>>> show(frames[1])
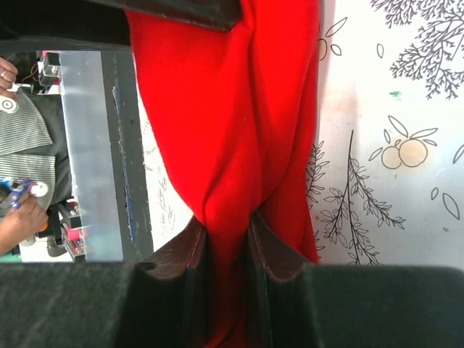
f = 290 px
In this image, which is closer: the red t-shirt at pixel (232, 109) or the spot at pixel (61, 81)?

red t-shirt at pixel (232, 109)

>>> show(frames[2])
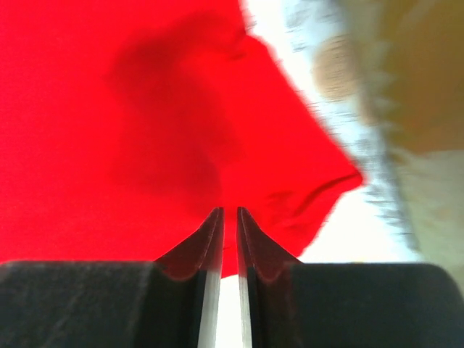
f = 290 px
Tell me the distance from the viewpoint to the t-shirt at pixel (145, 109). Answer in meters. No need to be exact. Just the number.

0.15

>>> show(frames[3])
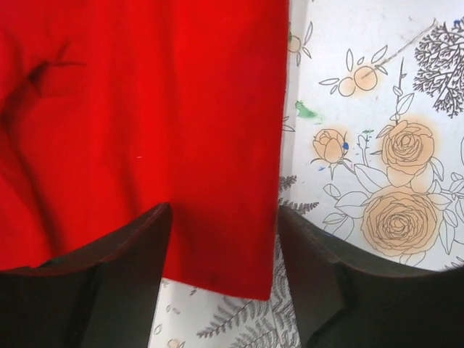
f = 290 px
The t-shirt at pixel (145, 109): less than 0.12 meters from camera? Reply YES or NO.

NO

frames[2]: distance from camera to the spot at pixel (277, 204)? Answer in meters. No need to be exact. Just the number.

0.20

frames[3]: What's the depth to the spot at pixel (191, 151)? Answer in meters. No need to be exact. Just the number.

0.16

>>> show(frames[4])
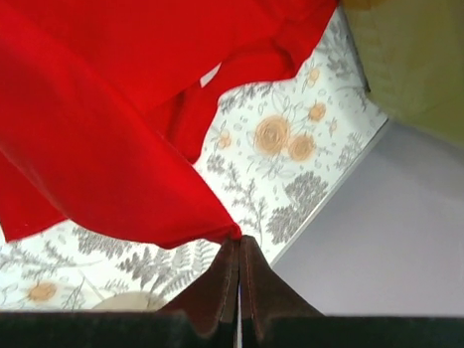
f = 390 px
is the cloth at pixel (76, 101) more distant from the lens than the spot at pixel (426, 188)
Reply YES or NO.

NO

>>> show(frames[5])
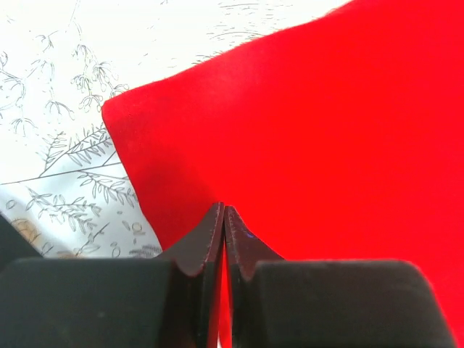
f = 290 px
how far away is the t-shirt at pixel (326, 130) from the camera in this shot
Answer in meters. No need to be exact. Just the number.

0.15

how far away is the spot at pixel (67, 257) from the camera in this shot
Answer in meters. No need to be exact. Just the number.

0.19

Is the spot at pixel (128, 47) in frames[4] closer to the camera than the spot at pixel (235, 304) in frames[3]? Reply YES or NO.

NO

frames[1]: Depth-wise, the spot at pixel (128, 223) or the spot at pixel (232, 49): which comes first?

spot at pixel (232, 49)

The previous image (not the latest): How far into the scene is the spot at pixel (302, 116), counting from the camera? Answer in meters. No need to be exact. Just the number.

0.39

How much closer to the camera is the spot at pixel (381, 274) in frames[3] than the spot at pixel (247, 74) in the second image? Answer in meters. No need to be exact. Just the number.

0.10

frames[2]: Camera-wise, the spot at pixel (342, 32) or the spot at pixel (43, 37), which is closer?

spot at pixel (43, 37)

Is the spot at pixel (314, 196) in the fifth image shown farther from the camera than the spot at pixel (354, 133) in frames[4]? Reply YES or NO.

NO

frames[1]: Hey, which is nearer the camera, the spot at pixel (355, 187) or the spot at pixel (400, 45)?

spot at pixel (400, 45)

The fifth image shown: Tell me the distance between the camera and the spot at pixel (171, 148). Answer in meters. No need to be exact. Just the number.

0.16

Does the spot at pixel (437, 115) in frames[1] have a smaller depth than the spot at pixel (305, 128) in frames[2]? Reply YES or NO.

YES

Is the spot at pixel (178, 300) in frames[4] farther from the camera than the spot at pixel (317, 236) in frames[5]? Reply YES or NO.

NO

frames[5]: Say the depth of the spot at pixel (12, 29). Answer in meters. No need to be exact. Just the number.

0.15

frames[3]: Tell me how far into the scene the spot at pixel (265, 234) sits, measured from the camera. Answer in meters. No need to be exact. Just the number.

0.16

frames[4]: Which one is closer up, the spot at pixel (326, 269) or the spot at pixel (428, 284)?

spot at pixel (428, 284)

